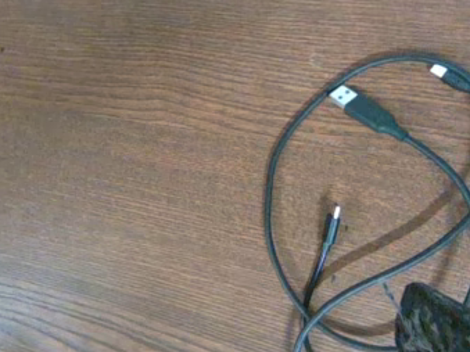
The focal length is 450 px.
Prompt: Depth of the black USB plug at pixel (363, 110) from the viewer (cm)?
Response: 26.8

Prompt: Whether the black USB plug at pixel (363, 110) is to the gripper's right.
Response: yes

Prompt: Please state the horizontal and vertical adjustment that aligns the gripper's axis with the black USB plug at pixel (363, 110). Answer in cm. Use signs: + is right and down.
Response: 10.5, 2.6

